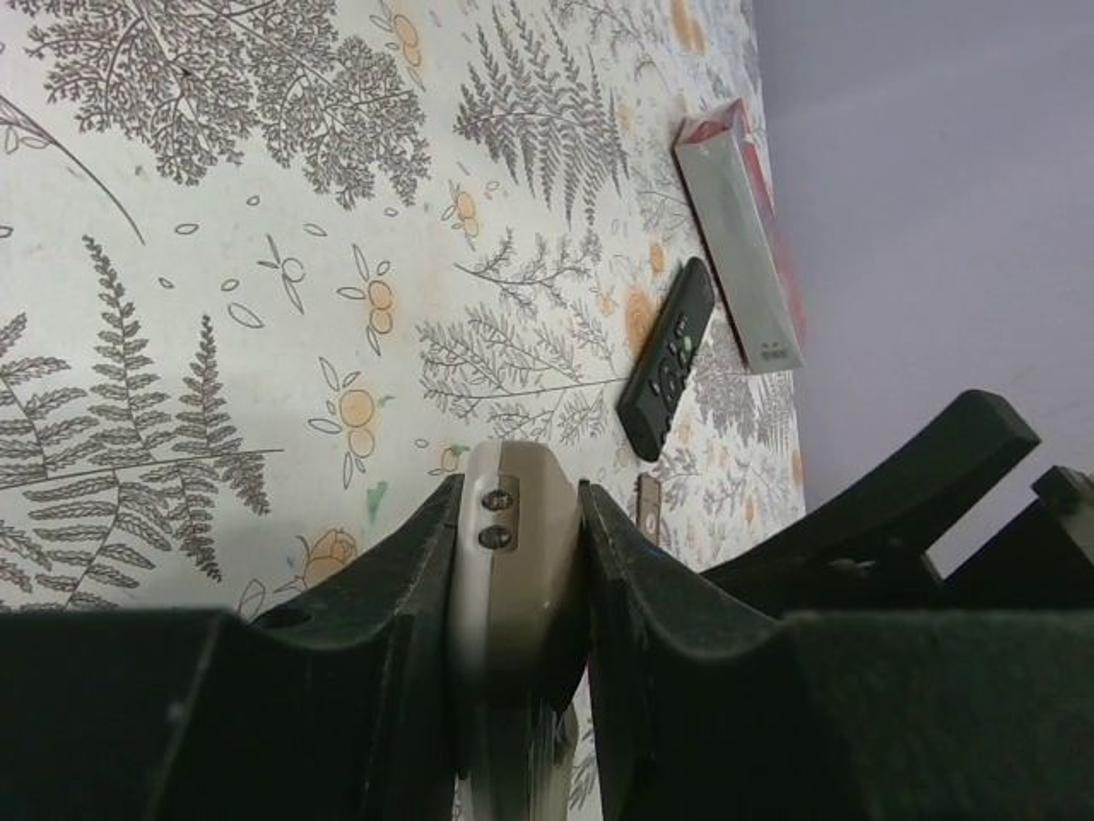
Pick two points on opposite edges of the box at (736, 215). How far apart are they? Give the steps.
Actual size ≈ 19.6 cm
Edge pixels: (705, 114), (784, 368)
Size in pixels = √((784 - 705)² + (368 - 114)²) = 266 px
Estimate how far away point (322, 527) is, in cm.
17.8
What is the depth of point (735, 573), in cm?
19.6
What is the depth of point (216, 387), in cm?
15.6
